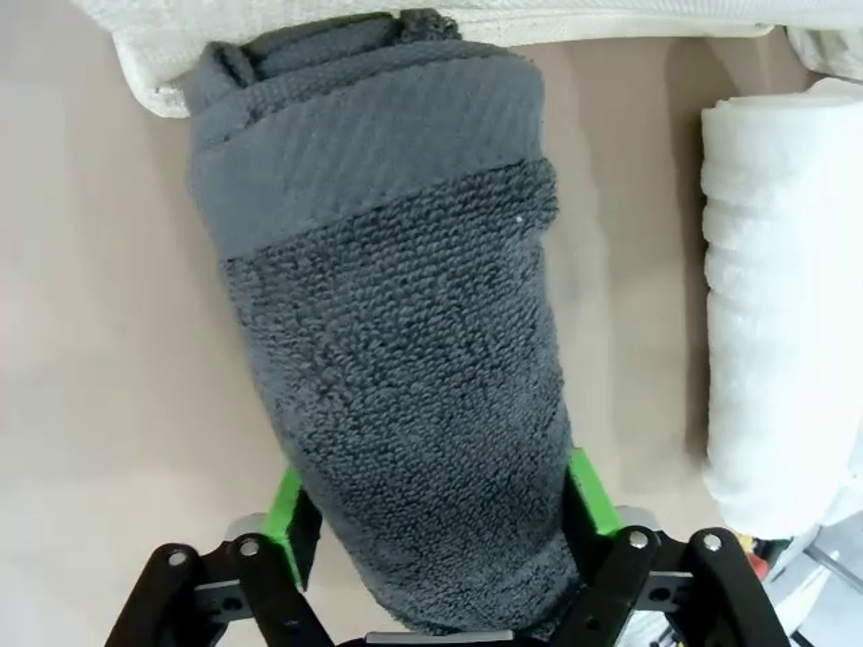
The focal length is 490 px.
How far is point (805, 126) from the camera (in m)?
0.125
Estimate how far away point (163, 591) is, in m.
0.077
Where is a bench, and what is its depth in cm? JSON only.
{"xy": [95, 339], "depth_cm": 13.1}
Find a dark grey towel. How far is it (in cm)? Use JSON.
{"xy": [393, 325], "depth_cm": 8.5}
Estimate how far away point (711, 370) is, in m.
0.210
